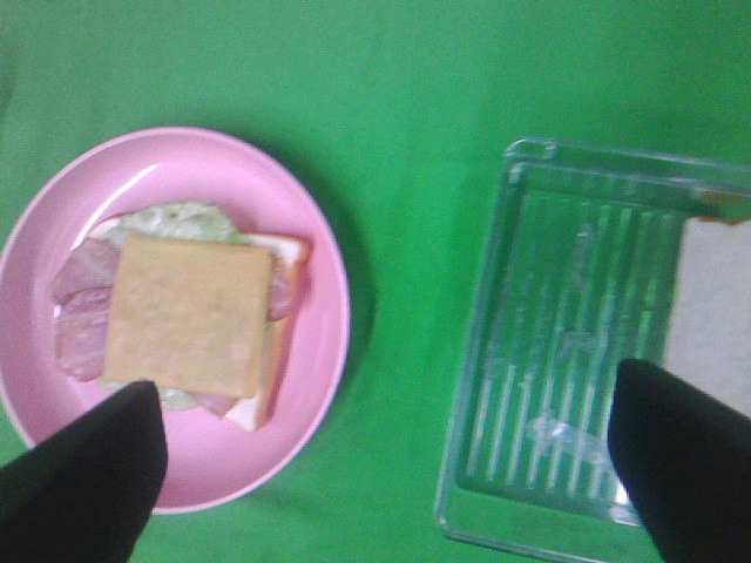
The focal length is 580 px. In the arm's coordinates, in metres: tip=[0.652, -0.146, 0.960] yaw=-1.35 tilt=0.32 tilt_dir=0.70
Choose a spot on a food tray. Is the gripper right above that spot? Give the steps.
Food tray: at (575, 292)
Spot straight below the gripper: (424, 283)
Error right in the image ≈ 0.084 m
Error up in the image ≈ -0.004 m
Image right, in the arm's axes = (cos(yaw), sin(yaw)) = (cos(-1.35), sin(-1.35)) = (0.219, -0.976)
Image up, in the arm's axes = (-sin(yaw), cos(yaw)) = (0.976, 0.219)
Move = error right × image right + error up × image up = 0.084 × (0.219, -0.976) + (-0.004) × (0.976, 0.219) = (0.014, -0.083) m
Goal = tip + move = (0.652, -0.146) + (0.014, -0.083) = (0.666, -0.229) m
Length of the move = √(0.014² + (-0.083)²) = 0.084 m
Lined up (within 0.02 m)? 0.084 ≥ 0.02, so no
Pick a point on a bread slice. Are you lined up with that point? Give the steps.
Bread slice: at (708, 346)
Spot straight below the gripper: (424, 283)
Error right in the image ≈ 0.141 m
Error up in the image ≈ -0.024 m
Image right, in the arm's axes = (cos(yaw), sin(yaw)) = (cos(-1.35), sin(-1.35)) = (0.219, -0.976)
Image up, in the arm's axes = (-sin(yaw), cos(yaw)) = (0.976, 0.219)
Move = error right × image right + error up × image up = 0.141 × (0.219, -0.976) + (-0.024) × (0.976, 0.219) = (0.007, -0.143) m
Goal = tip + move = (0.652, -0.146) + (0.007, -0.143) = (0.659, -0.289) m
Length of the move = √(0.007² + (-0.143)²) = 0.143 m
Lined up (within 0.02 m)? 0.143 ≥ 0.02, so no
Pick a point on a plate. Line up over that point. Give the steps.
Plate: at (142, 169)
Spot straight below the gripper: (424, 283)
Error right in the image ≈ -0.168 m
Error up in the image ≈ 0.065 m
Image right, in the arm's axes = (cos(yaw), sin(yaw)) = (cos(-1.35), sin(-1.35)) = (0.219, -0.976)
Image up, in the arm's axes = (-sin(yaw), cos(yaw)) = (0.976, 0.219)
Move = error right × image right + error up × image up = -0.168 × (0.219, -0.976) + 0.065 × (0.976, 0.219) = (0.027, 0.178) m
Goal = tip + move = (0.652, -0.146) + (0.027, 0.178) = (0.679, 0.032) m
Length of the move = √(0.027² + 0.178²) = 0.180 m
Lined up before the move (within 0.02 m)? 0.180 ≥ 0.02, so no
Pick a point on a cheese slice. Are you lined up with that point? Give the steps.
Cheese slice: at (189, 310)
Spot straight below the gripper: (424, 283)
Error right in the image ≈ -0.128 m
Error up in the image ≈ -0.013 m
Image right, in the arm's axes = (cos(yaw), sin(yaw)) = (cos(-1.35), sin(-1.35)) = (0.219, -0.976)
Image up, in the arm's axes = (-sin(yaw), cos(yaw)) = (0.976, 0.219)
Move = error right × image right + error up × image up = -0.128 × (0.219, -0.976) + (-0.013) × (0.976, 0.219) = (-0.041, 0.122) m
Goal = tip + move = (0.652, -0.146) + (-0.041, 0.122) = (0.611, -0.024) m
Length of the move = √((-0.041)² + 0.122²) = 0.129 m
Lined up (within 0.02 m)? 0.129 ≥ 0.02, so no
